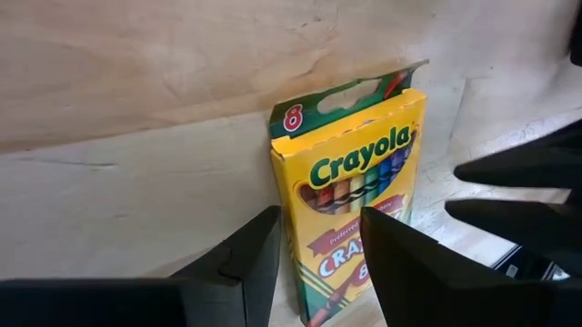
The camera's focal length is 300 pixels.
Prompt: Check: the yellow-and-green Crayola crayon box seen at <354, 182> lies to the left of the end effector?
Response: no

Prompt: Work out how far the yellow-and-green Crayola crayon box seen at <354, 182> is from the camera's viewpoint. Reply in plain English.
Response: Somewhere near 114 mm.

Prompt: how far is the yellow-and-green Crayola crayon box seen at <354, 182> off the gripper line vertically in the hand cam
Reply in plain English.
Response: Around 11 mm up, I think.

